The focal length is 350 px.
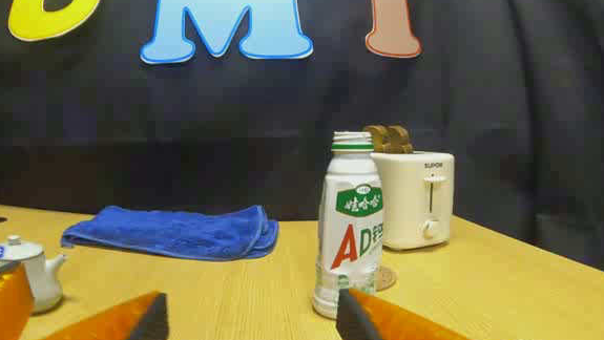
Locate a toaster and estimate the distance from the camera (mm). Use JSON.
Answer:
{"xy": [416, 198], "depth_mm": 477}

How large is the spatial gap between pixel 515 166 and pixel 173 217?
2.559 feet

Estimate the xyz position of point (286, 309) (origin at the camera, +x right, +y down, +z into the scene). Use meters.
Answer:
(-0.011, 0.163, 0.320)

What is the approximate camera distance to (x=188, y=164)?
0.636 metres

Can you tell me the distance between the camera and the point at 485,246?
1.611 ft

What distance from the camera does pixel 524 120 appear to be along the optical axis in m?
0.711

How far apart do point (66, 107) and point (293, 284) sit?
59.7cm

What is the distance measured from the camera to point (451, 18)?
705 millimetres

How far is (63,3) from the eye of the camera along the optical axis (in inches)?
20.72

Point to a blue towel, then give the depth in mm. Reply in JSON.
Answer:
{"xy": [173, 232], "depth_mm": 477}

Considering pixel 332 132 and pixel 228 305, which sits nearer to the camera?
pixel 228 305

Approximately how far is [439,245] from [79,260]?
0.549 meters

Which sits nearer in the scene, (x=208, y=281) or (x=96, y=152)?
(x=208, y=281)

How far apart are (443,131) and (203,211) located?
1.887ft

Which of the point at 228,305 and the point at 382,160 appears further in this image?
the point at 382,160

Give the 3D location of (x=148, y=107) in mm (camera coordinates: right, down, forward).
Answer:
(-300, -140, 603)

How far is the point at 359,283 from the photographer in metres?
0.293

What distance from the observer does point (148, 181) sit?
62.7 centimetres

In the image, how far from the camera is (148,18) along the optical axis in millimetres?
575

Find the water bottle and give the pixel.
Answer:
(350, 225)

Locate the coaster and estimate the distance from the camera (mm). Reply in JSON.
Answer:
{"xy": [386, 279], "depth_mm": 392}
